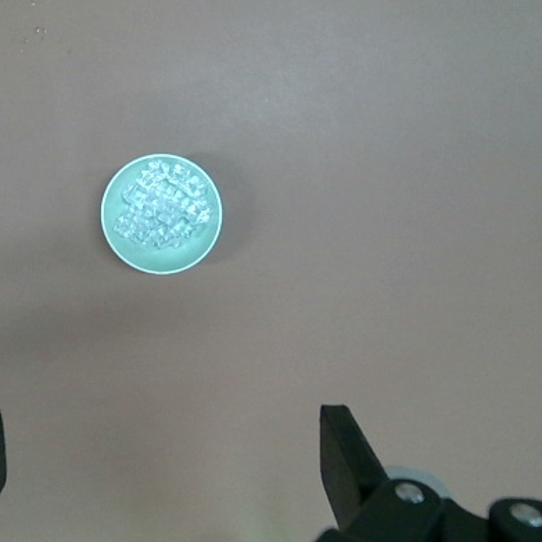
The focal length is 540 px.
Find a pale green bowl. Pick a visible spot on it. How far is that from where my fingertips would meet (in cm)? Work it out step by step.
Where the fingertips would meet: pixel (163, 416), depth ≈ 16.4 cm
Pale green bowl: pixel (157, 261), depth ≈ 61.4 cm
Ahead = object depth - fingertip depth = 61.4 - 16.4 = 45.0 cm
Right of the fingertips ≈ -3.6 cm
Down from the fingertips ≈ -1.4 cm
Distance = √(ahead² + right² + down²) = √(45.0² + (-3.6)² + (-1.4)²) = 45.2 cm
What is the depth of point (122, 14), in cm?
61.3
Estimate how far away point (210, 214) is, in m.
0.610
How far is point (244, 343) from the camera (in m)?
0.668
